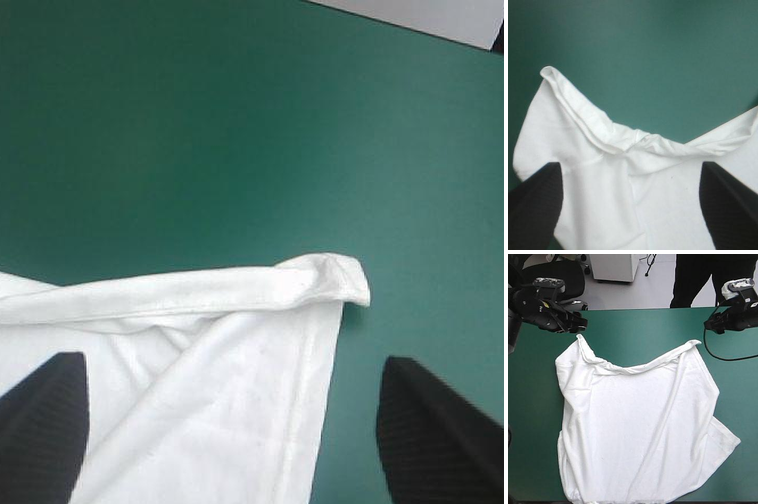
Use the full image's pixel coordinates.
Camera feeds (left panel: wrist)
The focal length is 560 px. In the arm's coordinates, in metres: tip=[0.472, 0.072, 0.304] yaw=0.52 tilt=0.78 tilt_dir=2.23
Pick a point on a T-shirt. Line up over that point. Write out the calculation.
T-shirt: pixel (207, 432)
Spot straight below the gripper: (280, 456)
Offset right in the image ≈ -0.042 m
Offset up in the image ≈ 0.013 m
Image right, in the arm's axes = (cos(yaw), sin(yaw)) = (cos(0.52), sin(0.52)) = (0.868, 0.497)
Image up, in the arm's axes = (-sin(yaw), cos(yaw)) = (-0.497, 0.868)
Move = offset right × image right + offset up × image up = -0.042 × (0.868, 0.497) + 0.013 × (-0.497, 0.868) = (-0.043, -0.010) m
Target = tip + move = (0.472, 0.072) + (-0.043, -0.010) = (0.429, 0.062) m
Length of the move = √((-0.043)² + (-0.010)²) = 0.044 m
Lined up before the move (within 0.02 m)? 0.044 ≥ 0.02, so no
